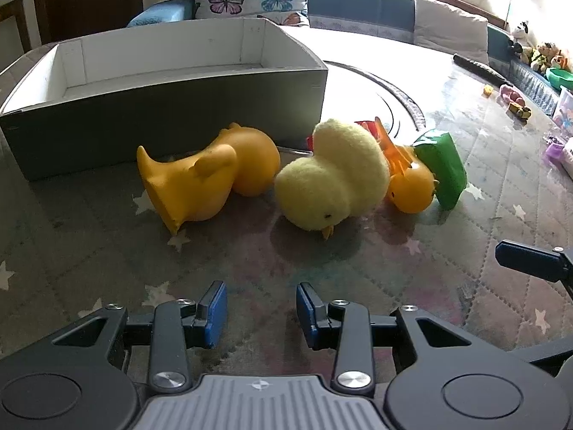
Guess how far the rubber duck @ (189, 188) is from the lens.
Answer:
About 7.0 inches from the camera.
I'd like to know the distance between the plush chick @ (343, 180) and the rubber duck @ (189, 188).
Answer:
3.6 inches
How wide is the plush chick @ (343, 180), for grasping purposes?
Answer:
About 2.1 inches, judging by the image.
